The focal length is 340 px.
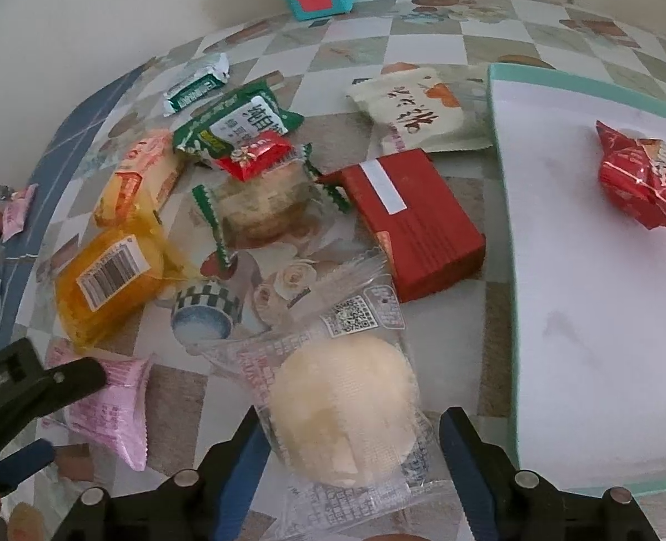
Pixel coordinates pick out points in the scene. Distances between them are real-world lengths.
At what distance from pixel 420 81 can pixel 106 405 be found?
0.876 ft

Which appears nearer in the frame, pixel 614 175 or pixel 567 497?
pixel 567 497

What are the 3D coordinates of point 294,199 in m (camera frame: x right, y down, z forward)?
(-0.020, -0.038, 0.177)

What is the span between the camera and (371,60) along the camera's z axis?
0.814 feet

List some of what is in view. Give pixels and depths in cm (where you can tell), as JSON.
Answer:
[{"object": "red cardboard box", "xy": [414, 223], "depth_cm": 14.0}, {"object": "red crinkled snack bag", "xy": [650, 184]}, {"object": "white mint-rimmed tray", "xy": [606, 319], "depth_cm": 12.0}, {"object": "clear-wrapped pale round cake", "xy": [344, 406]}, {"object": "worktop", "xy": [457, 41], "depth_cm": 23.9}, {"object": "pink wrapped packet", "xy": [115, 406], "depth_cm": 14.5}]

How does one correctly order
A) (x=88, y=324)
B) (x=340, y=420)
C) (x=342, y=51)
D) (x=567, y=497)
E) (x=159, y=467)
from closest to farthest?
(x=567, y=497), (x=340, y=420), (x=159, y=467), (x=88, y=324), (x=342, y=51)

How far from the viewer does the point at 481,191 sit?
0.17m

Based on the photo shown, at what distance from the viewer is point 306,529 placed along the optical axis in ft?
0.39

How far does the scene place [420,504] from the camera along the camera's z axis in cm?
11.3

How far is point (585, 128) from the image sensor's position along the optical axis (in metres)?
0.17

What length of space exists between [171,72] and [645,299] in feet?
1.75

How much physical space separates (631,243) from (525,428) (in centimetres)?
11.6

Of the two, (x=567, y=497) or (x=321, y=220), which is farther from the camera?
(x=321, y=220)

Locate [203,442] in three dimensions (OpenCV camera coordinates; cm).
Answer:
(-6.9, 8.6, 15.0)

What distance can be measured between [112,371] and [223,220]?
10.3 centimetres

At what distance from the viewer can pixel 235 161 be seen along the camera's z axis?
0.576 feet

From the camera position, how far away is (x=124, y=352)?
190 mm

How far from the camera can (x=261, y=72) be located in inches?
11.27
